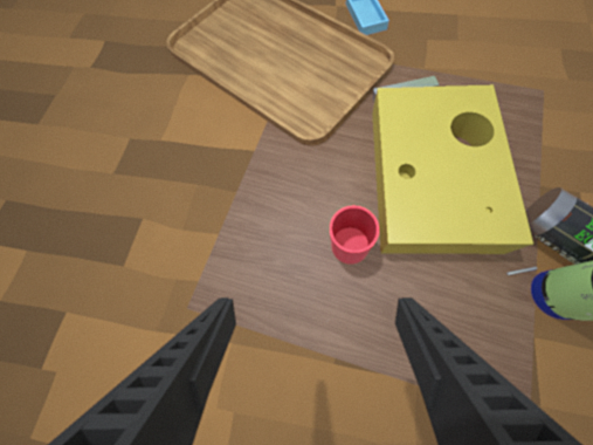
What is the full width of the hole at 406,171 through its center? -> 1.9 centimeters
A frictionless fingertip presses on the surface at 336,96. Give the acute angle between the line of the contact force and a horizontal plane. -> 90 deg
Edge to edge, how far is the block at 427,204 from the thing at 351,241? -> 1.2 centimeters
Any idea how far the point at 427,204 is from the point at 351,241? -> 9.0 centimeters
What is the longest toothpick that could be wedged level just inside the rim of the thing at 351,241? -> 4.1 centimeters
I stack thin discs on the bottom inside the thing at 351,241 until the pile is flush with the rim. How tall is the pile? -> 5.9 centimeters
